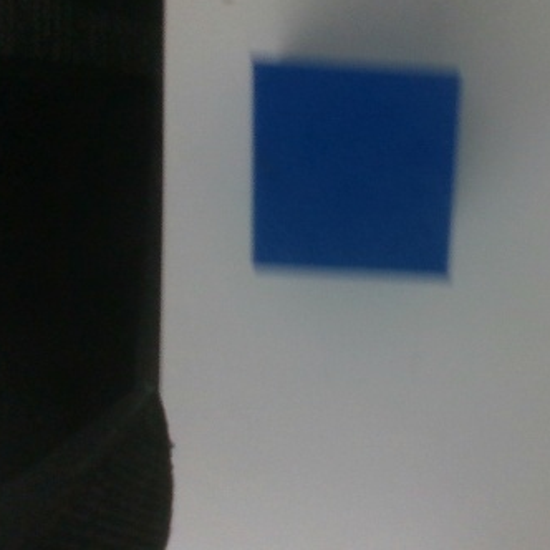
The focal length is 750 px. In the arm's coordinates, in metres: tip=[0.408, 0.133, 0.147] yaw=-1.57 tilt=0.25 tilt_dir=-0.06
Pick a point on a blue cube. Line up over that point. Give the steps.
Blue cube: at (355, 125)
Where the gripper would land: (391, 291)
Gap right in the image ≈ -0.008 m
Gap up in the image ≈ 0.051 m
Image right, in the arm's axes = (cos(yaw), sin(yaw)) = (cos(-1.57), sin(-1.57)) = (0.001, -1.000)
Image up, in the arm's axes = (-sin(yaw), cos(yaw)) = (1.000, 0.001)
Move = gap right × image right + gap up × image up = -0.008 × (0.001, -1.000) + 0.051 × (1.000, 0.001) = (0.051, 0.008) m
New position = tip + move = (0.408, 0.133) + (0.051, 0.008) = (0.459, 0.141) m
Length of the move = √(0.051² + 0.008²) = 0.052 m
Already lined up (within 0.02 m)? 0.052 ≥ 0.02, so no
